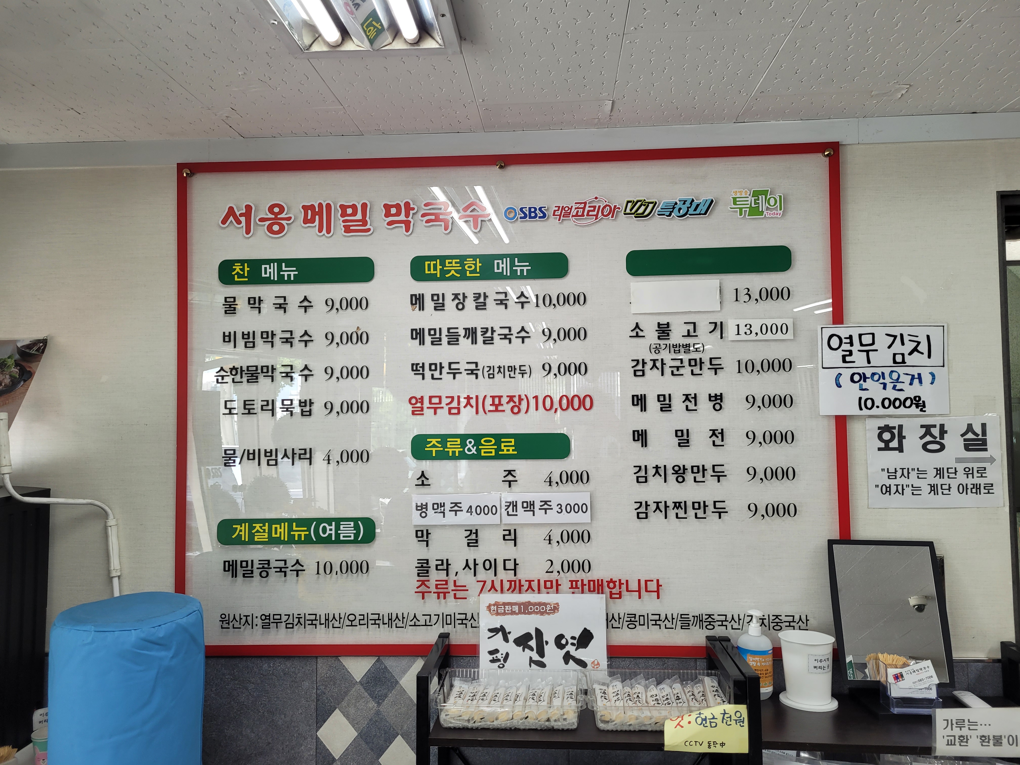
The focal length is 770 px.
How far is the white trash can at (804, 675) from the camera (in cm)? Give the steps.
Opposite edges: (808, 630), (808, 710)
True size ~ 18.1 cm
Apparent size = 710 - 630 = 80 px
Depth = focal length * true size / apparent size = 770 * 18.1 / 80 = 174.2 cm
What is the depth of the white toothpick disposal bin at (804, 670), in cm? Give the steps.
Opposite edges: (807, 630), (807, 710)
True size ~ 18.0 cm
Apparent size = 710 - 630 = 80 px
Depth = focal length * true size / apparent size = 770 * 18.0 / 80 = 173.2 cm
